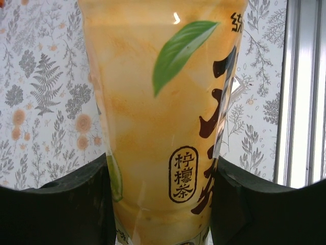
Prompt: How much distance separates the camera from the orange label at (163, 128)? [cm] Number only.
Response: 7.4

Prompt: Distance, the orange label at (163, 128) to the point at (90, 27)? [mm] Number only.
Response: 43

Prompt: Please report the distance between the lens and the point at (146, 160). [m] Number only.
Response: 0.081

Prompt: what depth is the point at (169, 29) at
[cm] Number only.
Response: 6.3

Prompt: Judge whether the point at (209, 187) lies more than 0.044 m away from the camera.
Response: yes

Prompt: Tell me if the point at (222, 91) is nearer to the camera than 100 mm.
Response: yes

